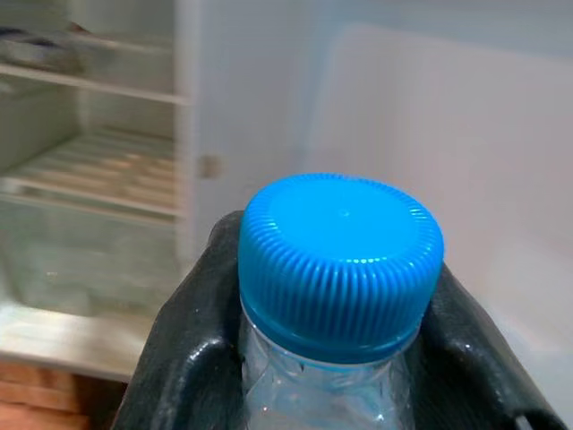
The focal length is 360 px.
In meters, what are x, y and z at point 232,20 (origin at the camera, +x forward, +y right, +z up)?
(0.176, -0.026, 0.092)

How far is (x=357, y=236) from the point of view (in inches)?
2.30

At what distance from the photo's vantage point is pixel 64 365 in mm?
553

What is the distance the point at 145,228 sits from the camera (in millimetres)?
509

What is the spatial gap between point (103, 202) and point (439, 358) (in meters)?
0.516

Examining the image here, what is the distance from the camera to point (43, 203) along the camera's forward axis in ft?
1.651

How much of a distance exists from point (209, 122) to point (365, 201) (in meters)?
0.152

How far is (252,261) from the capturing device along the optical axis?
0.059 metres

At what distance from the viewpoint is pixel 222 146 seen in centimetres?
21.2

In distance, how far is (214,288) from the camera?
0.211ft

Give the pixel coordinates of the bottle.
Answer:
(336,296)

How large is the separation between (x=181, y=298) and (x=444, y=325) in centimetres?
4.6

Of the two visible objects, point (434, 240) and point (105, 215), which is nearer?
point (434, 240)

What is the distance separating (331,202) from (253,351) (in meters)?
0.029

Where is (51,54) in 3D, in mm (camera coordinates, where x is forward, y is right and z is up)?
(429, -278, 184)

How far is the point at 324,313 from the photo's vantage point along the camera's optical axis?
0.054 metres

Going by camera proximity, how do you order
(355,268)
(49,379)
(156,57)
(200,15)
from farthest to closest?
(49,379)
(156,57)
(200,15)
(355,268)

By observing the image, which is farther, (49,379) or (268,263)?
(49,379)
